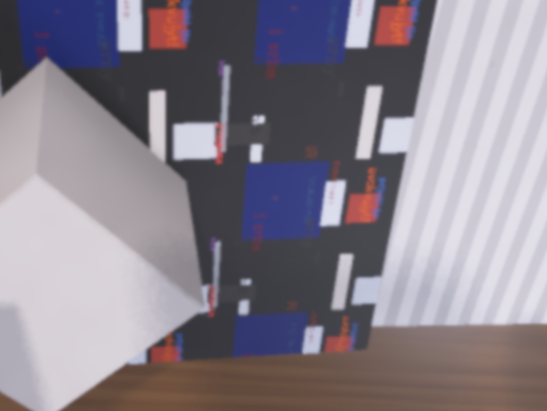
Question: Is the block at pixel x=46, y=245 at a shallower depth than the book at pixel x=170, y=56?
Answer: Yes

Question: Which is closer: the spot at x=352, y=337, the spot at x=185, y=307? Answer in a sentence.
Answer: The spot at x=185, y=307 is nearer the lens.

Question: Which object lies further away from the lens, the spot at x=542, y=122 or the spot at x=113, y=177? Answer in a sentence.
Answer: That's the spot at x=542, y=122.

